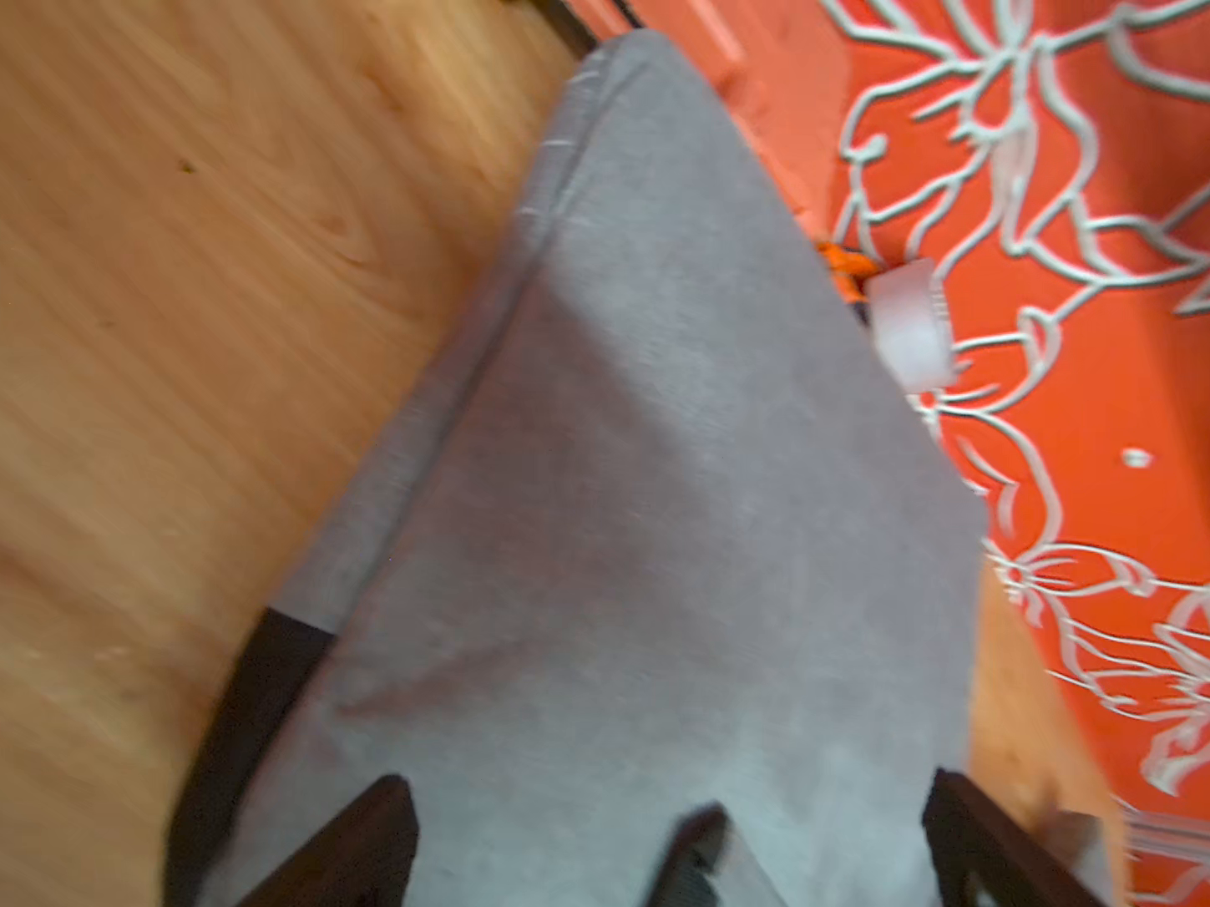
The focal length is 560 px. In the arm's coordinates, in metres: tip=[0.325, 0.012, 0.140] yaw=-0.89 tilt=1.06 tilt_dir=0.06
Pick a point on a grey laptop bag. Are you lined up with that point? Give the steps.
Grey laptop bag: at (633, 521)
Where the gripper would land if it went straight down: (390, 751)
Gap right in the image ≈ 0.041 m
Gap up in the image ≈ 0.065 m
Image right, in the arm's axes = (cos(yaw), sin(yaw)) = (cos(-0.89), sin(-0.89)) = (0.629, -0.777)
Image up, in the arm's axes = (-sin(yaw), cos(yaw)) = (0.777, 0.629)
Move = gap right × image right + gap up × image up = 0.041 × (0.629, -0.777) + 0.065 × (0.777, 0.629) = (0.076, 0.009) m
Target = tip + move = (0.325, 0.012) + (0.076, 0.009) = (0.401, 0.021) m
Distance to move = √(0.076² + 0.009²) = 0.077 m
Lined up (within 0.02 m)? 0.077 ≥ 0.02, so no
